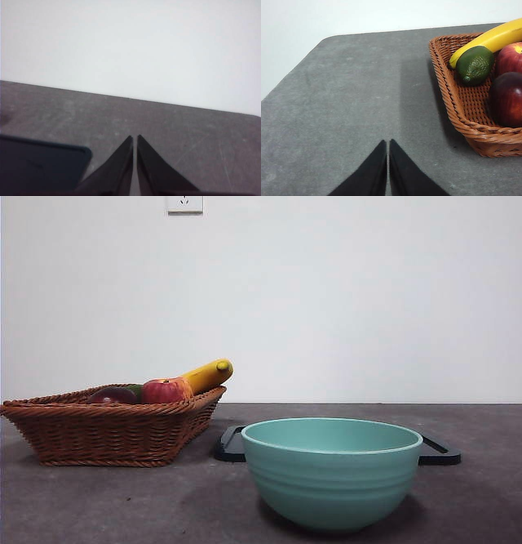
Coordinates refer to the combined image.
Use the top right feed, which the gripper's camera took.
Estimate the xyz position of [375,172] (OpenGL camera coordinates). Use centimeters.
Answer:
(-0.7, -3.0, -8.5)

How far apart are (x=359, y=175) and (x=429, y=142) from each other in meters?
0.21

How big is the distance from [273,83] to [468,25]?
740 millimetres

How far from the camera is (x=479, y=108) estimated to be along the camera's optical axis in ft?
1.02

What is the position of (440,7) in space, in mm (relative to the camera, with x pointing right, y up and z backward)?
(153, 282, -659)

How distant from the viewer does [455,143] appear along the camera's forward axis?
0.894 feet

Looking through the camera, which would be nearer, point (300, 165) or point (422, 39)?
point (300, 165)

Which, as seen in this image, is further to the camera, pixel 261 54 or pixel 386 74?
pixel 261 54

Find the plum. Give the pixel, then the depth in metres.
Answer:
(512, 98), 0.248 metres

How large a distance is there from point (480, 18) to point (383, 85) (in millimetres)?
463

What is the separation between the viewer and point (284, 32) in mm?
708

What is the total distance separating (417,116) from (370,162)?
0.23 meters

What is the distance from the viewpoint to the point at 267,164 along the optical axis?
0.882ft

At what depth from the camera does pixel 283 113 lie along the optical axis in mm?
359

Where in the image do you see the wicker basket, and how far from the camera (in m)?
[464,116], 0.222 m

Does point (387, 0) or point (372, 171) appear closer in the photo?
point (372, 171)

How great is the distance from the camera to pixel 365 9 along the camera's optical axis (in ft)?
2.18

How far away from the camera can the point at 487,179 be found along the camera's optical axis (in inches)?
8.99

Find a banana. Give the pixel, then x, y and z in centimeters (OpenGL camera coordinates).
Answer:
(495, 37), at (18.7, 11.0, -38.2)

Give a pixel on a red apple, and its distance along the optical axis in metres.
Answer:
(516, 58), 0.301 metres

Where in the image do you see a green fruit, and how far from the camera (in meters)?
(474,63), 0.333 meters

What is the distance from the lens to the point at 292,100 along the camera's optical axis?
39.3cm
